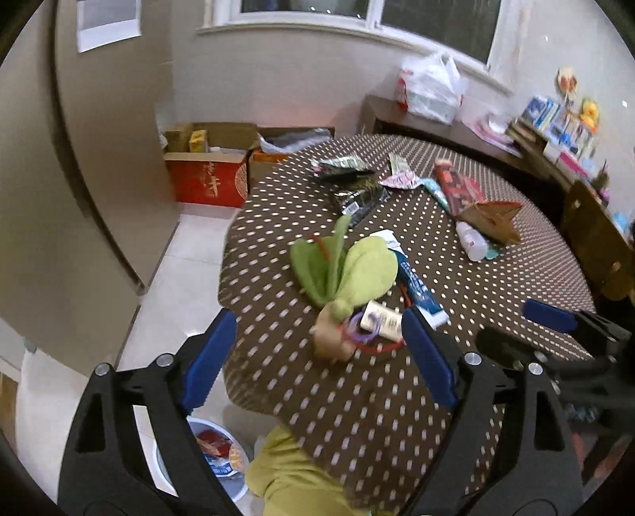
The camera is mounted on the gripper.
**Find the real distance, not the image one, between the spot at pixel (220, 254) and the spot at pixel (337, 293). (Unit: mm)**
Estimated: 991 millimeters.

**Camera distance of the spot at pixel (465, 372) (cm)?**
Looks like 6.4 centimeters.

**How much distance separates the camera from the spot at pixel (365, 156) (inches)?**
Around 13.7 inches.

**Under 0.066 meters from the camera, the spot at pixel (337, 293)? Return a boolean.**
False

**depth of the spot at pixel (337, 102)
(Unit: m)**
About 1.031 meters.

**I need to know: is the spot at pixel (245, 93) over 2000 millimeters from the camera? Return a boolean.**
False

